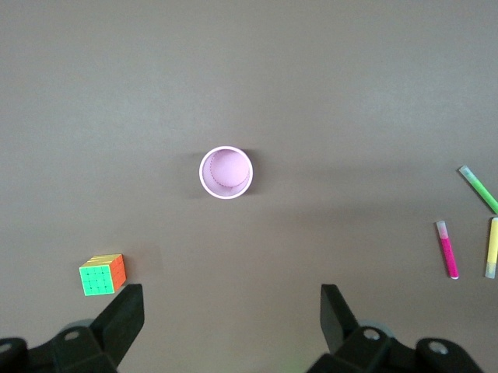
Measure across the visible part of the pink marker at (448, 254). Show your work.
Physical size ≈ 13.1 cm
Edge pixels: (440, 221), (455, 279)
Apparent size = √((455 - 440)² + (279 - 221)²) = 60 px
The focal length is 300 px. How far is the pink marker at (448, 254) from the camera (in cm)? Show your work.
Distance = focal length · physical size / apparent size = 300 · 13.1 / 60 = 65.5 cm
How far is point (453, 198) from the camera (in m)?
0.61
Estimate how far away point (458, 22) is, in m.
0.56
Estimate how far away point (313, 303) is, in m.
0.65
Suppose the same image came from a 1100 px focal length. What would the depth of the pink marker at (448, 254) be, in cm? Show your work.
Distance = focal length · physical size / apparent size = 1100 · 13.1 / 60 = 240.2 cm
